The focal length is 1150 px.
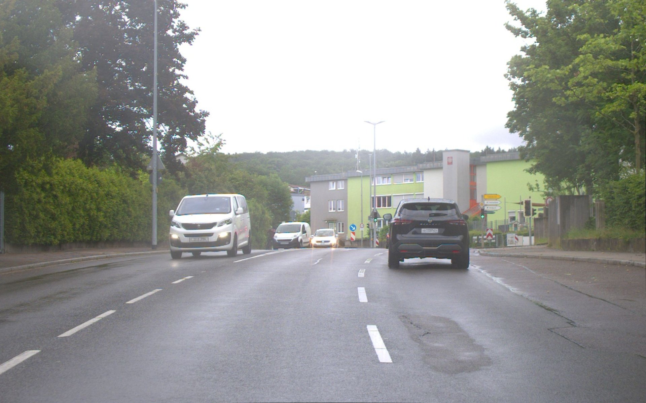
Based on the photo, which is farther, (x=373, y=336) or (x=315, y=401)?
(x=373, y=336)

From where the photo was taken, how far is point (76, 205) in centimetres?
4003

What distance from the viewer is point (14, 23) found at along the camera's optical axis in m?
28.8

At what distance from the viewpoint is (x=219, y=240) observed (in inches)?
1304

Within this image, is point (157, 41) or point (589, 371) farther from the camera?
point (157, 41)

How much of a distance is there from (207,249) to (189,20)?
23366mm

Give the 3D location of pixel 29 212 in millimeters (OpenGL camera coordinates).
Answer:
(-9026, -467, -35671)

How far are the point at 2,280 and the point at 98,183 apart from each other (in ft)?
68.5

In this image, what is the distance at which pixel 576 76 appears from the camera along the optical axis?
126ft

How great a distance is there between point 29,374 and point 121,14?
45029 mm

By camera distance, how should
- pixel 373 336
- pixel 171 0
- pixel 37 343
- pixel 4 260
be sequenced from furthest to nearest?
pixel 171 0
pixel 4 260
pixel 373 336
pixel 37 343

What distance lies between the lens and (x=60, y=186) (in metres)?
38.4

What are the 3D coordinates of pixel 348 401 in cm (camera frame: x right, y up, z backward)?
(20, -147, -831)

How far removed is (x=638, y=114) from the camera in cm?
3856

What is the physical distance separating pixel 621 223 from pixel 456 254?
11.6 metres

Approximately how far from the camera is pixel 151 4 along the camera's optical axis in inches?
2061

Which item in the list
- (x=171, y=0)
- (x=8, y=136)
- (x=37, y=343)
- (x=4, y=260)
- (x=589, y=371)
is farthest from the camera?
(x=171, y=0)

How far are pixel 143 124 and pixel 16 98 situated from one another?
24.5 metres

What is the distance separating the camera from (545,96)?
40446mm

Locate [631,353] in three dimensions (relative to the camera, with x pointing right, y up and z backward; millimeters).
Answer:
(3122, -1565, -11608)

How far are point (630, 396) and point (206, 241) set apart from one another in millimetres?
24973

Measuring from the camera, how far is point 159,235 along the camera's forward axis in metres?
52.3

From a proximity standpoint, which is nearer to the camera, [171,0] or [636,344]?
[636,344]
